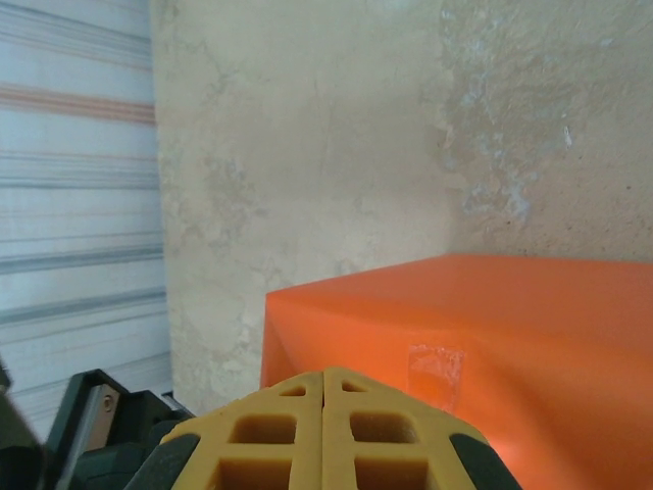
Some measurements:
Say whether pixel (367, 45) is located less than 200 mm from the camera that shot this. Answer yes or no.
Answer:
no
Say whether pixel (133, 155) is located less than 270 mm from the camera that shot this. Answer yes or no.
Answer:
no
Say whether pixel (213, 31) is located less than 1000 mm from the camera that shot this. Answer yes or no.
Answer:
yes
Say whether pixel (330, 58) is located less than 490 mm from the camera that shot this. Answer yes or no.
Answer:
yes
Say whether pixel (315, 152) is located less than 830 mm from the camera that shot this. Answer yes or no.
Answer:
yes
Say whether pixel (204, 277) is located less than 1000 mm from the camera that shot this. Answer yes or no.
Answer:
yes
